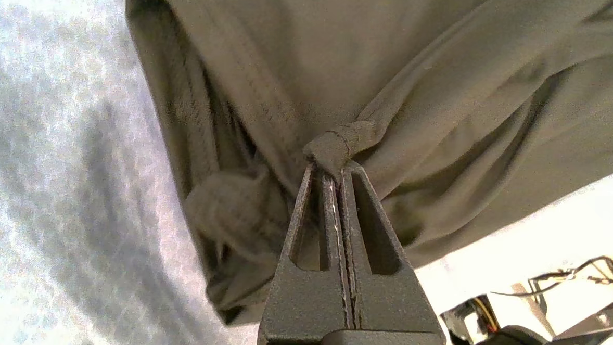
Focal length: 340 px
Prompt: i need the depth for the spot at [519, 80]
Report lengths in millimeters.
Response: 194 millimeters

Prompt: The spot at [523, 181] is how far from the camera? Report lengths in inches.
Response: 8.1 inches

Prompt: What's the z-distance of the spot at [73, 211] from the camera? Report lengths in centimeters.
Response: 11.9 centimeters

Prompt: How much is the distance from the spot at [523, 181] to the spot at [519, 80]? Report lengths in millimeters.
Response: 60 millimeters

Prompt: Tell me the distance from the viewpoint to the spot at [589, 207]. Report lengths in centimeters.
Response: 24.0 centimeters

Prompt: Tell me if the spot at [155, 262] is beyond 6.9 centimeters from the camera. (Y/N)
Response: Y

